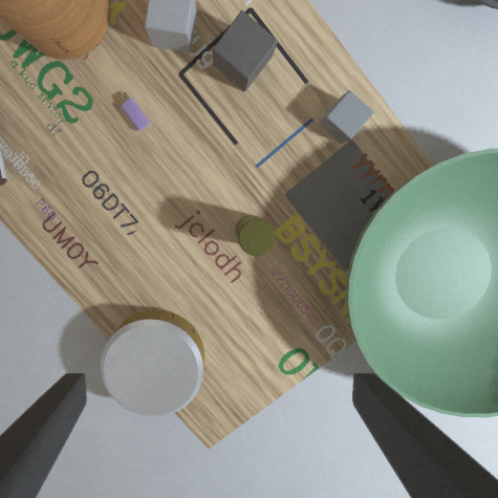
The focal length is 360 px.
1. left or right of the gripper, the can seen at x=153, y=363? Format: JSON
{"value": "left"}
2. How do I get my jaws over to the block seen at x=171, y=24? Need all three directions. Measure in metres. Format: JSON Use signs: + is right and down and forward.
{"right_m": -0.030, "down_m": -0.183, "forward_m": 0.154}
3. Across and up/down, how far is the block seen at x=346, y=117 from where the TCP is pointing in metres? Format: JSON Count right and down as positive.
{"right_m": 0.097, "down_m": -0.122}
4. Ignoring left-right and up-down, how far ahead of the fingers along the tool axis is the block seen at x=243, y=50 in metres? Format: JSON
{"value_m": 0.156}
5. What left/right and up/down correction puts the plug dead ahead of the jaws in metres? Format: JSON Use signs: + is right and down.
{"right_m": -0.064, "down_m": -0.132}
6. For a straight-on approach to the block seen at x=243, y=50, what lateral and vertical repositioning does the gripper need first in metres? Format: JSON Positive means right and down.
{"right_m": 0.020, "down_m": -0.167}
